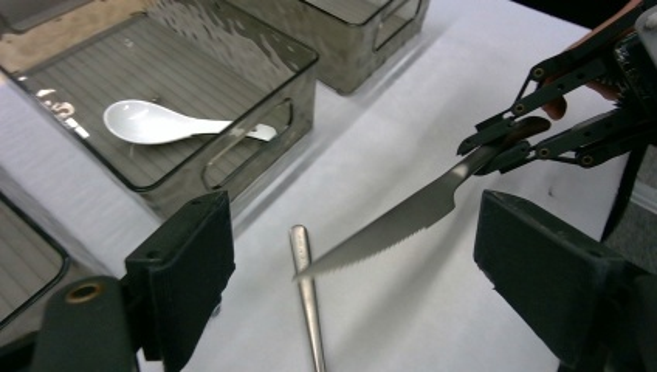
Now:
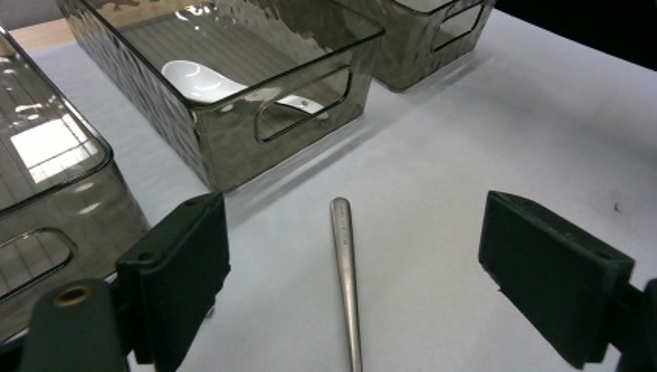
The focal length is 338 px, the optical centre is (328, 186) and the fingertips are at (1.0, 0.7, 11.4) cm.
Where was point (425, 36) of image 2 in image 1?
[364, 41]
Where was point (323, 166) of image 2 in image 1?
[279, 192]
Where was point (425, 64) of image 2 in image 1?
[369, 63]
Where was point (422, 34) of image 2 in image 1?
[360, 41]
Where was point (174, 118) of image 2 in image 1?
[127, 173]
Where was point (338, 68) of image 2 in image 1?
[278, 104]
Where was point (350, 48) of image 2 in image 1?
[288, 84]
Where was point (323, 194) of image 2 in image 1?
[281, 223]
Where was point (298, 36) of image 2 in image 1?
[239, 48]
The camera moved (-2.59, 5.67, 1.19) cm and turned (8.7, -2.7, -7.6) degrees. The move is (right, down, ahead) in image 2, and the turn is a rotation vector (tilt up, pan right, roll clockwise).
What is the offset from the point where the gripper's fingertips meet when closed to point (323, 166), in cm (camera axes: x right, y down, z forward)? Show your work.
In image 1: (279, 192)
Lens distortion: small
Corrected for the turn = (279, 192) rotated by (-8.7, 2.7, 7.6) degrees = (291, 238)
Shift in y = 238 - 166 = 72 px
Pixels from centre = 238 - 186 = 52 px
Depth = (focal length · move down - pixels from centre · move ahead) / shift = (338 · 5.67 - 52 · 1.19) / 72 = (1916.46 - 61.88) / 72 = 1854.58 / 72 = 25.8 cm
Right of the camera = (x - centre x) · depth / focal length = (323 - 328) · 25.8 / 338 = -0.4 cm
Down from the camera = (y - centre y) · depth / focal length = (166 - 186) · 25.8 / 338 = -1.5 cm
From the fingertips = (right, down, depth) - fingertips = (-0.4, -1.5, 25.8) - (1.0, 0.7, 11.4) = (-1.4, -2.2, 14.4) cm
Between the fingers? no
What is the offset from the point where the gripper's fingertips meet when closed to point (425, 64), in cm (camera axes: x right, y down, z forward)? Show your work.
In image 1: (369, 63)
Lens distortion: small
Corrected for the turn = (369, 63) rotated by (-8.7, 2.7, 7.6) degrees = (395, 125)
Shift in y = 125 - 64 = 61 px
Pixels from centre = 125 - 186 = -61 px
Depth = (focal length · move down - pixels from centre · move ahead) / shift = (338 · 5.67 - (-61) · 1.19) / 61 = (1916.46 - (-72.59)) / 61 = 1989.05 / 61 = 32.6 cm
Right of the camera = (x - centre x) · depth / focal length = (425 - 328) · 32.6 / 338 = 9.4 cm
Down from the camera = (y - centre y) · depth / focal length = (64 - 186) · 32.6 / 338 = -11.8 cm
From the fingertips = (right, down, depth) - fingertips = (9.4, -11.8, 32.6) - (1.0, 0.7, 11.4) = (8.4, -12.5, 21.2) cm
Between the fingers? no
